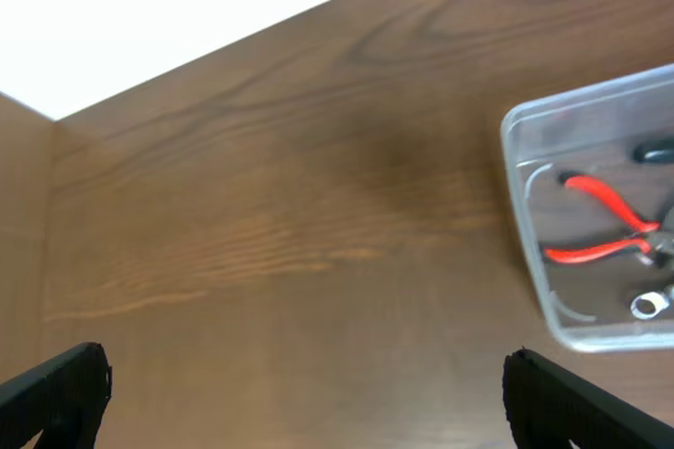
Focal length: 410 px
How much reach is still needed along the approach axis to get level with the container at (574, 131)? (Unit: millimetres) Around 277mm to go.
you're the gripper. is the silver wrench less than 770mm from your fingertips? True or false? True.
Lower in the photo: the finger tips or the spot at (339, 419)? In the photo, the spot at (339, 419) appears lower than the finger tips.
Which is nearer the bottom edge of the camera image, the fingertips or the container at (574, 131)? The fingertips are closer to the bottom edge than the container at (574, 131).
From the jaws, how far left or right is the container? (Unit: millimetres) Around 231mm to the right.
